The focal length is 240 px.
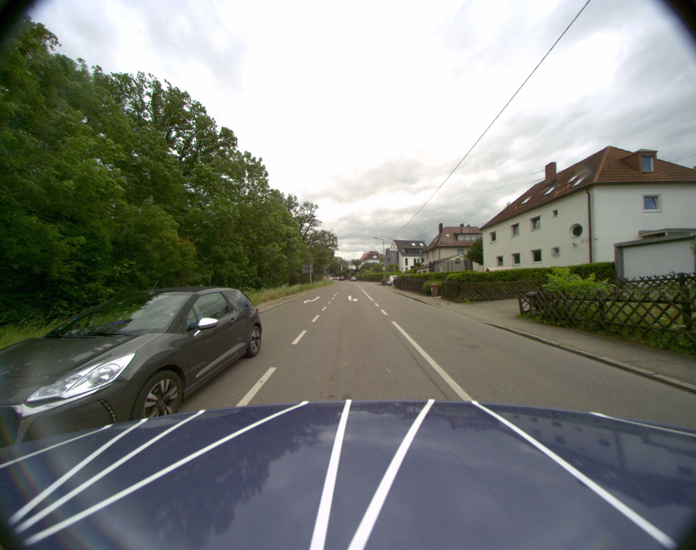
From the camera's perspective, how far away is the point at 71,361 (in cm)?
230

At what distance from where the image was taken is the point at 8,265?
24.5ft

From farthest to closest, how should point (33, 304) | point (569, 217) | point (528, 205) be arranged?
point (528, 205), point (569, 217), point (33, 304)

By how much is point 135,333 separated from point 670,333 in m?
9.65

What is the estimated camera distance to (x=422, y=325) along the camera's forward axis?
8.35 metres

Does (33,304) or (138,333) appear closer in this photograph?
(138,333)

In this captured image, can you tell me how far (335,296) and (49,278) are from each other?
15.4m

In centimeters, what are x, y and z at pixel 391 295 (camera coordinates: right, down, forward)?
(375, 155, 2177)

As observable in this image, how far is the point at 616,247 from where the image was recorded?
1332cm

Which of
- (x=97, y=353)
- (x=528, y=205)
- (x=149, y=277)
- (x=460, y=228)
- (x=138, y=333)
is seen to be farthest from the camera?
(x=460, y=228)

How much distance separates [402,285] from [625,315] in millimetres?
23311

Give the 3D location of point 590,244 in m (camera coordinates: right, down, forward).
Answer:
(16.06, -2.19, 16.26)

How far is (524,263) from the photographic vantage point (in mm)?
22391

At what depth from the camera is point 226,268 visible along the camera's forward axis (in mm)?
19806

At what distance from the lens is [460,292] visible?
45.7 ft

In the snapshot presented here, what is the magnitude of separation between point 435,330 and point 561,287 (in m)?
3.56

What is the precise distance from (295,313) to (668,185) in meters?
24.8

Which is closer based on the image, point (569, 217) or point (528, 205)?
point (569, 217)

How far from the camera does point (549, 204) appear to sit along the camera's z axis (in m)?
19.5

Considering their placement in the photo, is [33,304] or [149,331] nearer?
[149,331]

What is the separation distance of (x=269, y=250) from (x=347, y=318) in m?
16.8

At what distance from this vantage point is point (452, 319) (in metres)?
9.71

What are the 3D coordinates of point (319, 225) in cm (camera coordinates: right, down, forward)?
(-717, -1276, 5937)
